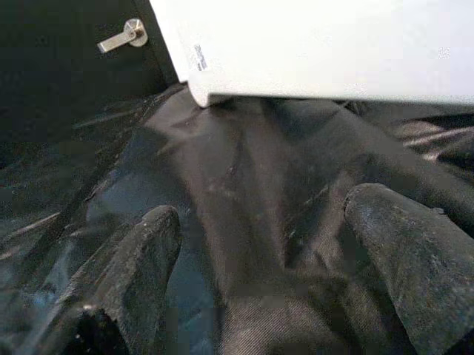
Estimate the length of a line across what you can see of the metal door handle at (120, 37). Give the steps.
True size ≈ 12.4 cm
Opposite edges: (97, 45), (145, 29)
Size in pixels = √((145 − 97)² + (45 − 29)²) = 51 px
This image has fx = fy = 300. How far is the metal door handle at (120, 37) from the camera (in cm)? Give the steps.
Depth = focal length × true size / size in pixels = 300 × 12.4 / 51 = 72.9 cm
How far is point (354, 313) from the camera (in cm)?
10.4
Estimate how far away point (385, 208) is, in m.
0.085
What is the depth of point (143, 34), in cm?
71.7
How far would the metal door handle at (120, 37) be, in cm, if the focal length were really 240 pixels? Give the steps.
Depth = focal length × true size / size in pixels = 240 × 12.4 / 51 = 58.4 cm
